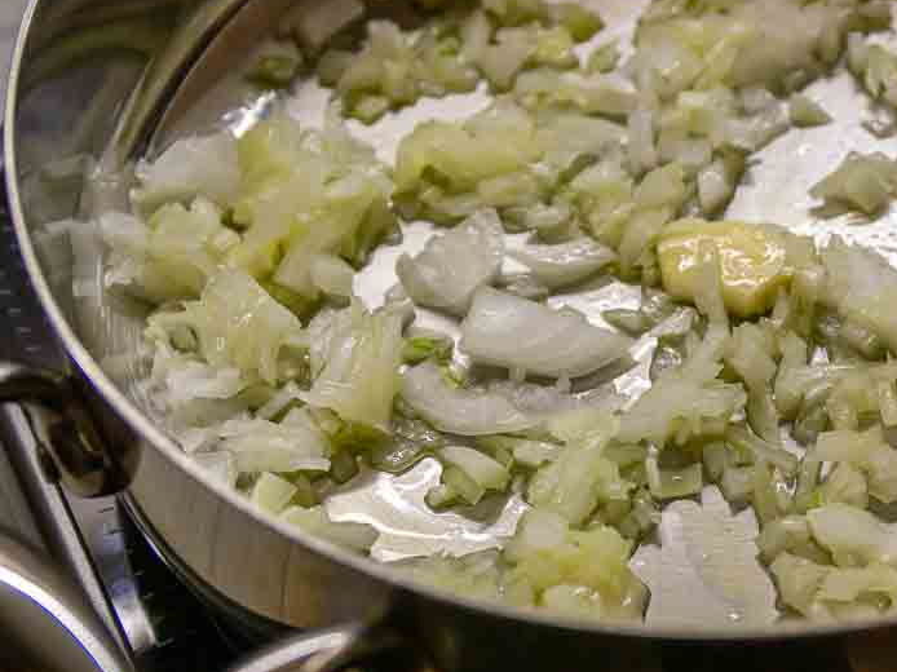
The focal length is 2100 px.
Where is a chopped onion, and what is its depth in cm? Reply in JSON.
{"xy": [537, 337], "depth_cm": 38.5}
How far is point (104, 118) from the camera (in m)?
0.429
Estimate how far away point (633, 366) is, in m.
0.389
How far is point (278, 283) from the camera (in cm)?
39.7
